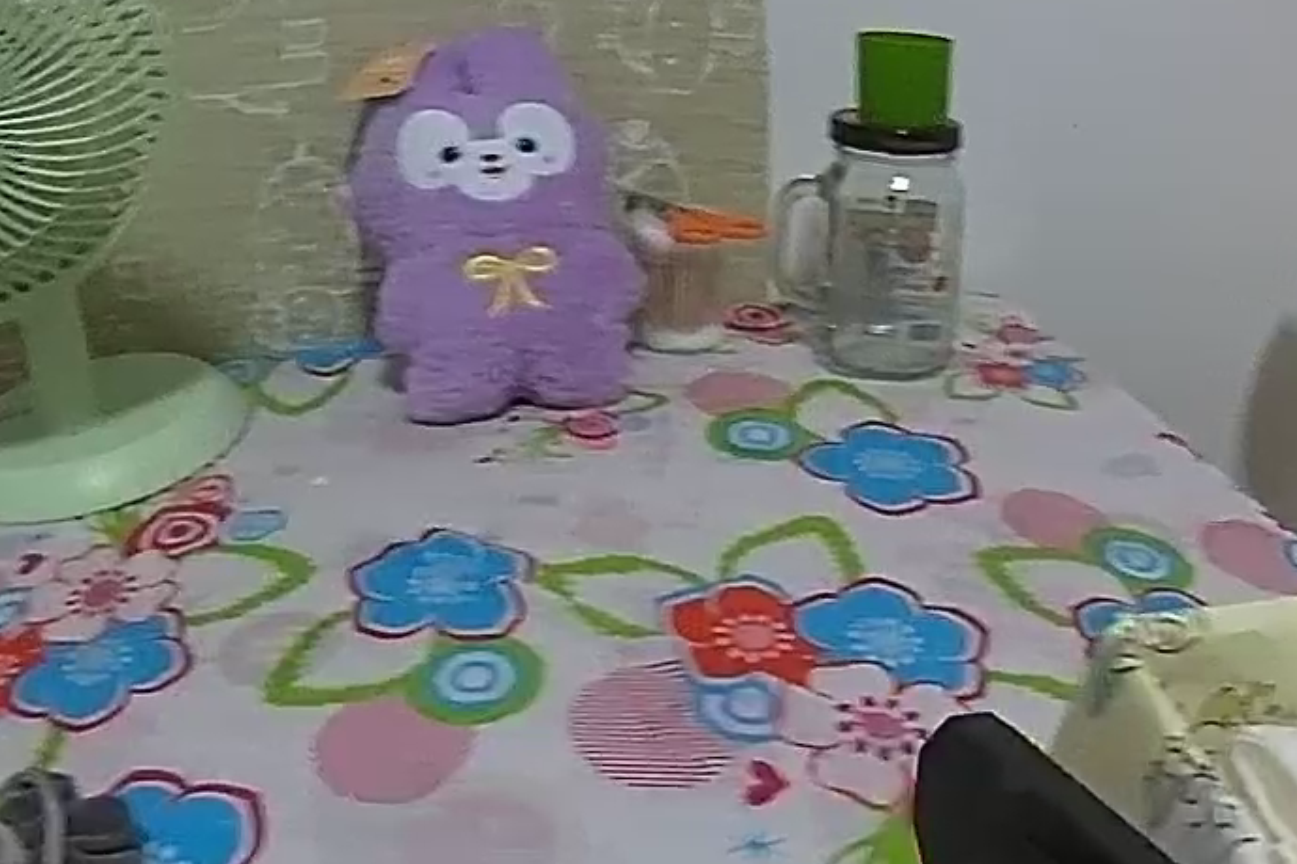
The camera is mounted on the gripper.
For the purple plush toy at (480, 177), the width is 5.0 inches.
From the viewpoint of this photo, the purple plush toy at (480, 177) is 22.2 inches away.
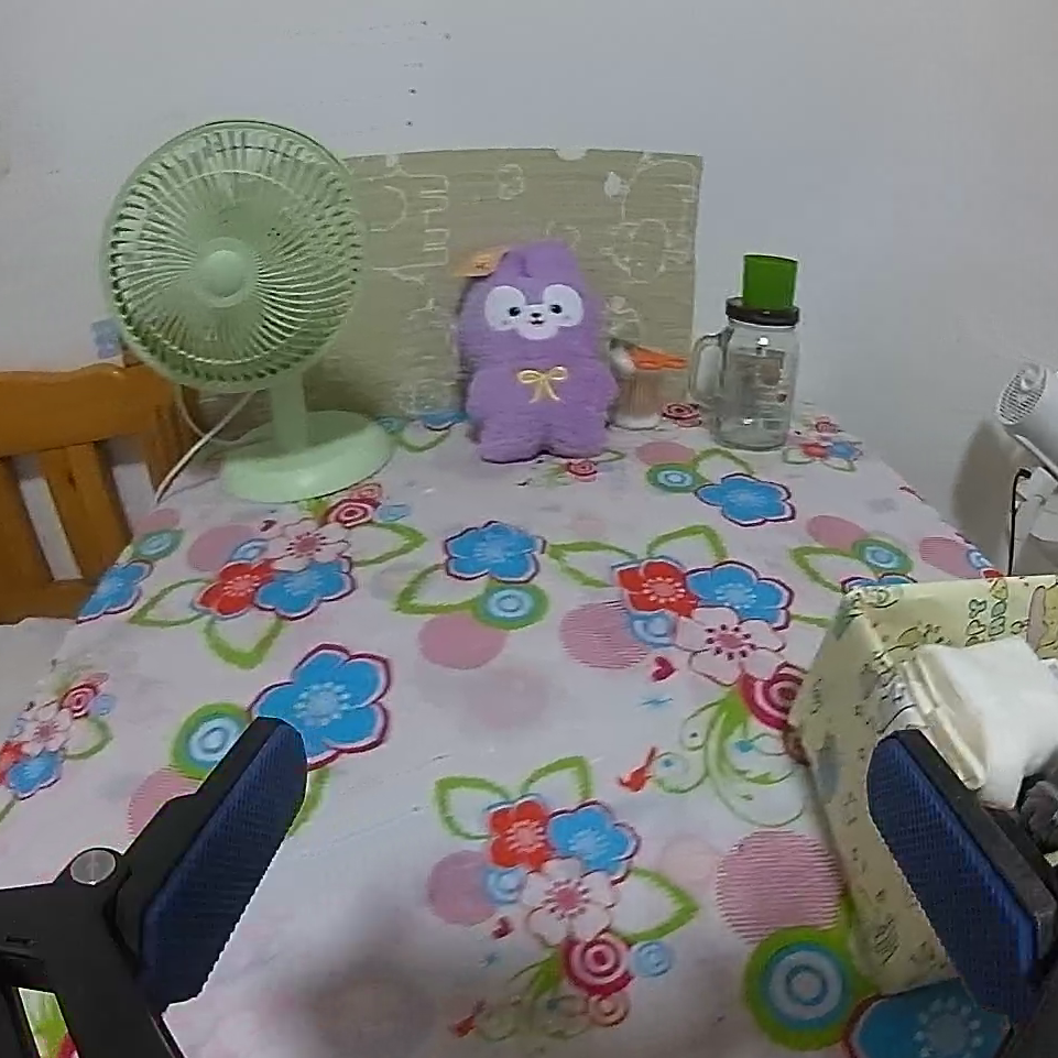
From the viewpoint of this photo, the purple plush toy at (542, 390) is 23.5 inches away.
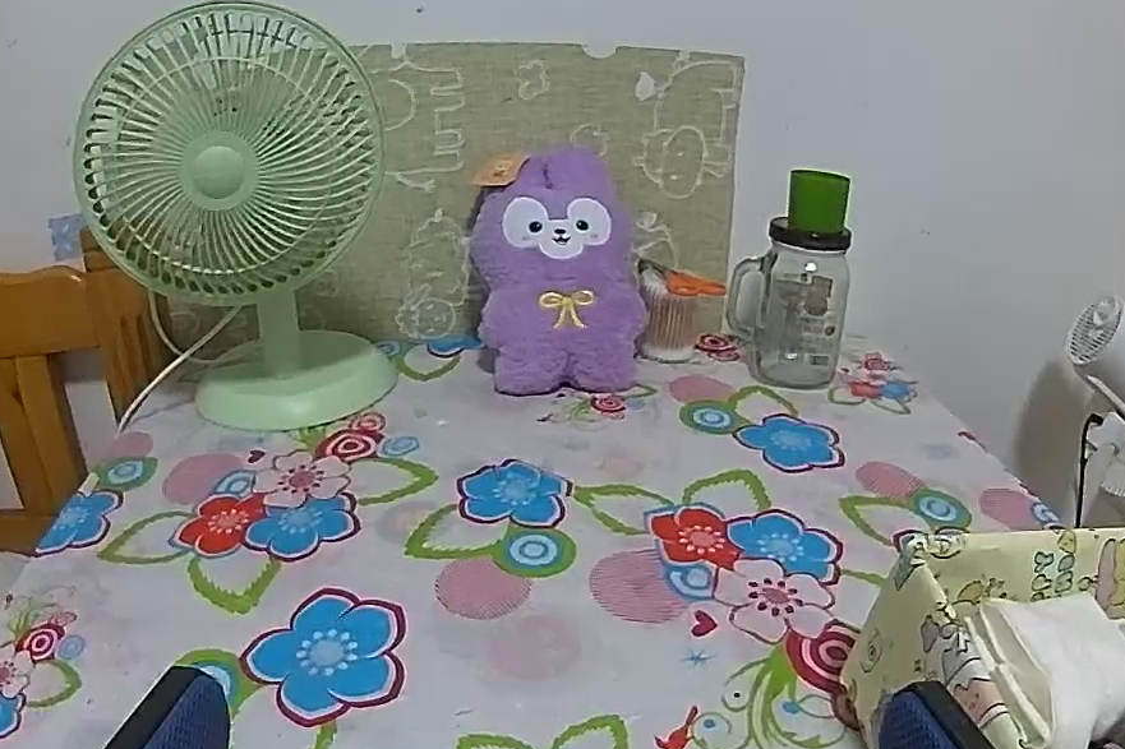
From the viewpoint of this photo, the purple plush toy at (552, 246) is 24.9 inches away.
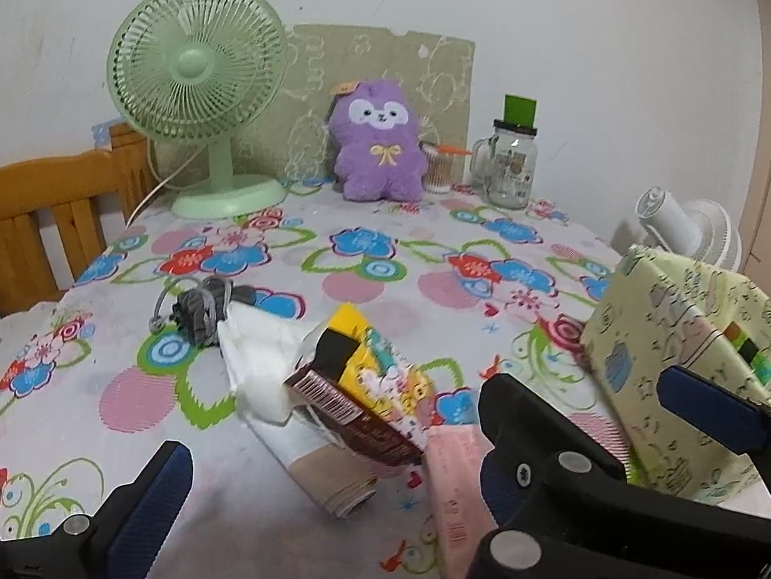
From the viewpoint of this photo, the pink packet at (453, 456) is 7.3 inches away.
